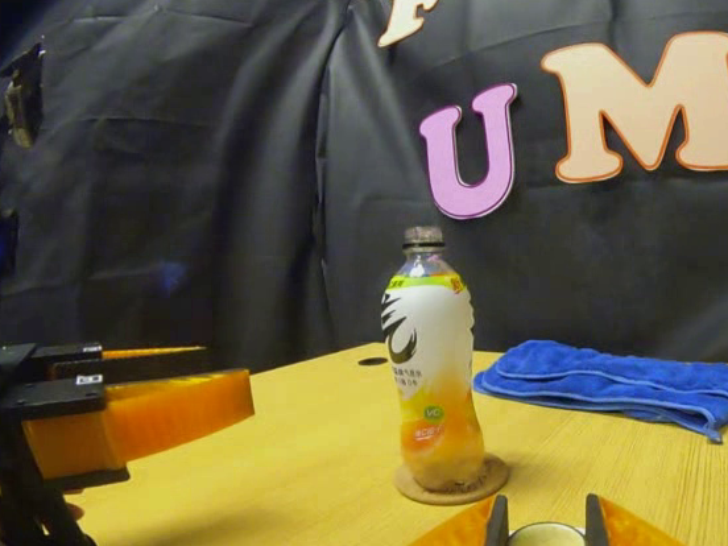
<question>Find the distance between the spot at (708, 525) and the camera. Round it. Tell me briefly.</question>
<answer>Close to 15 centimetres.</answer>
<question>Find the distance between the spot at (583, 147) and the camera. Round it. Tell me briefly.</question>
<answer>Close to 68 centimetres.</answer>
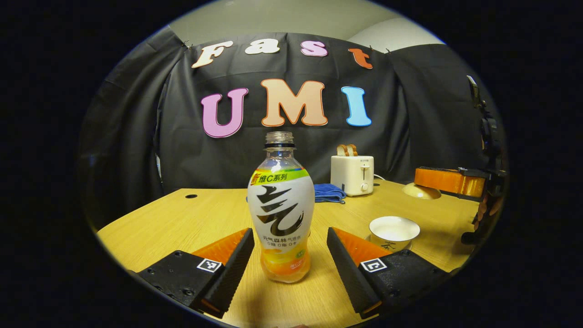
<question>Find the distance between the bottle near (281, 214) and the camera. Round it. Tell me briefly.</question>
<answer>Close to 11 centimetres.</answer>
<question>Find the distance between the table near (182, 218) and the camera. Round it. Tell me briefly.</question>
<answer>Close to 30 centimetres.</answer>
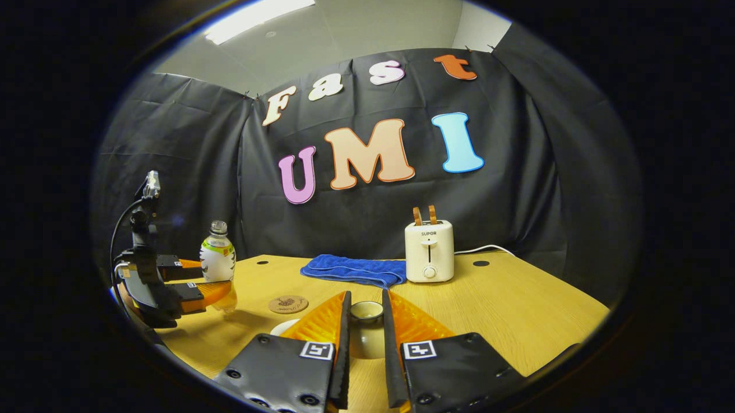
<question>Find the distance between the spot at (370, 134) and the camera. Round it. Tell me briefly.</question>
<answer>Close to 82 centimetres.</answer>
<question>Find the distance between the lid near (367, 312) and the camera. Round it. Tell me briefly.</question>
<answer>Close to 11 centimetres.</answer>
